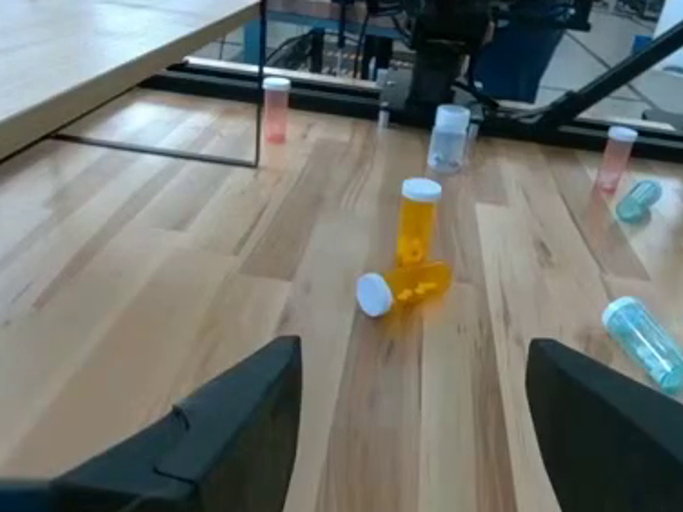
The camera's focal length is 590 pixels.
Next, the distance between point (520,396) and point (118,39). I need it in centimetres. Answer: 29.2 cm
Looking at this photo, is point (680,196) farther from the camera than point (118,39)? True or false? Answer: true
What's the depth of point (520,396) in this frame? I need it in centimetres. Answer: 32.1 cm
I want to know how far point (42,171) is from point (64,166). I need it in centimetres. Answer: 1.9 cm
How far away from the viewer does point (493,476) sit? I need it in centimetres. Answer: 27.2 cm
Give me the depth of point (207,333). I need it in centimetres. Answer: 34.6 cm
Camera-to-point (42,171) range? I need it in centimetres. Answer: 51.6 cm
